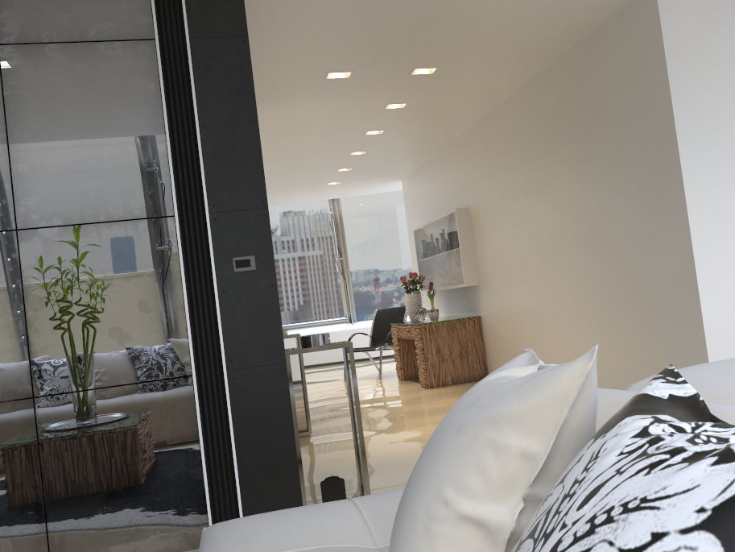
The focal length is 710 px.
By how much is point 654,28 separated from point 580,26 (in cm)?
72

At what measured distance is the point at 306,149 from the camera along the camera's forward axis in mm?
8226

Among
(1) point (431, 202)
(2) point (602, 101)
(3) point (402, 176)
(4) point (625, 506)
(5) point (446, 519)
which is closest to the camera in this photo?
(4) point (625, 506)

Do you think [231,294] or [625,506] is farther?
[231,294]

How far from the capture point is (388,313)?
422 inches

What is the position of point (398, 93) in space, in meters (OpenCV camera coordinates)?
(0.28, -1.65, 6.44)

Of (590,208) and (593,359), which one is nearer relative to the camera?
(593,359)

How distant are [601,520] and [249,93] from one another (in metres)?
3.27

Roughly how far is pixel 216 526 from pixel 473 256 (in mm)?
6569

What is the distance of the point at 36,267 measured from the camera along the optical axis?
3.35m

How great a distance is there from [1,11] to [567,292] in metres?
4.69

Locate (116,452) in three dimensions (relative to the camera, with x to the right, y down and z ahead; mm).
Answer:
(-1172, 823, 3370)

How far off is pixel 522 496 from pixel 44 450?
9.64 feet

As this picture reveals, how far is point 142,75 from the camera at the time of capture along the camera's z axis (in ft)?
11.5

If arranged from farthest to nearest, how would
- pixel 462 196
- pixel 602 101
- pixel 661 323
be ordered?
pixel 462 196 → pixel 602 101 → pixel 661 323

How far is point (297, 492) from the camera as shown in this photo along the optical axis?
3524 millimetres

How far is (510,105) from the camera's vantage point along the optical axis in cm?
694

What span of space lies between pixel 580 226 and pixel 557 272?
2.06 feet

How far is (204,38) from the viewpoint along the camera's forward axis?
3.57 meters

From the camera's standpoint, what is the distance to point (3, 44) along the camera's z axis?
339 cm

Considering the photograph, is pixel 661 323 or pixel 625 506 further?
pixel 661 323

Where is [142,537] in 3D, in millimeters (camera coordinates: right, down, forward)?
(-1051, 1221, 3368)

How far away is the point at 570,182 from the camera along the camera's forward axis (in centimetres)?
596
